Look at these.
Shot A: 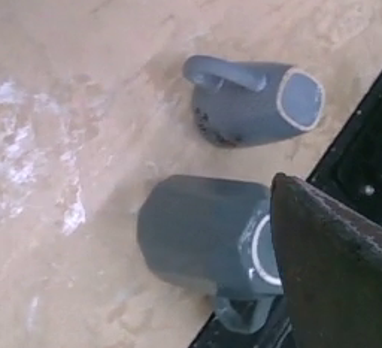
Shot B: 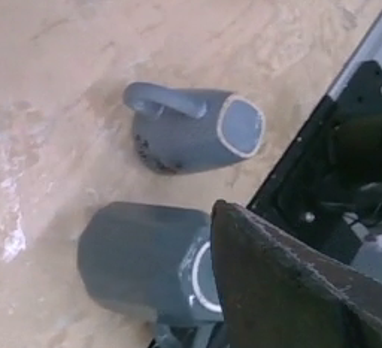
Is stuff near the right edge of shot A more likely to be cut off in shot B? no
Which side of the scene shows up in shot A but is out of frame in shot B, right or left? left
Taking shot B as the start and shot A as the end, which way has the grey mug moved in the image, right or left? right
